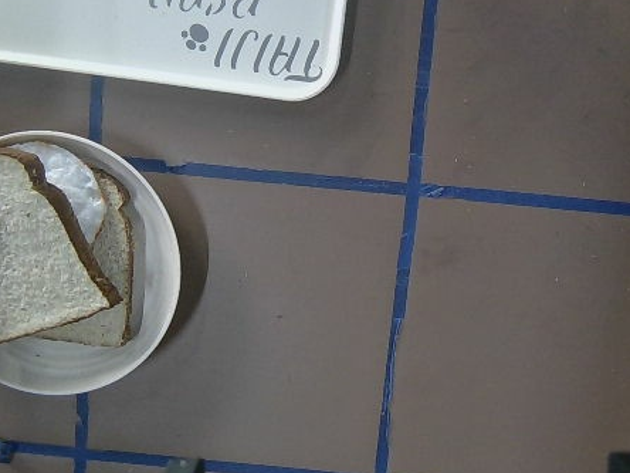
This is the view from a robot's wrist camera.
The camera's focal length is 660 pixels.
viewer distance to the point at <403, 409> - 0.52 metres
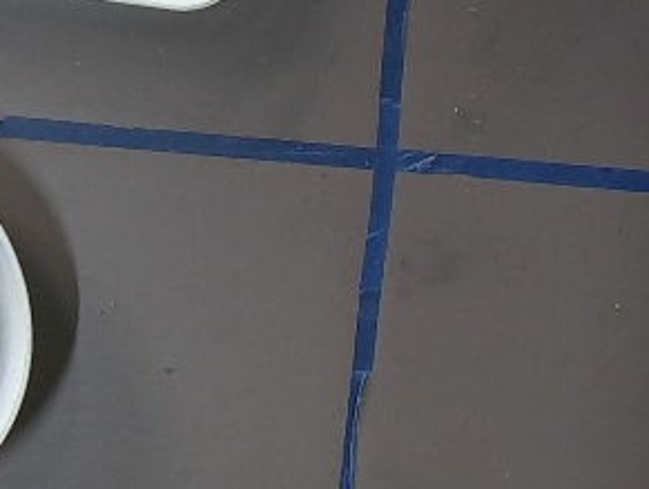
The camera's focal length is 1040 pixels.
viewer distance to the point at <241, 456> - 0.50 metres
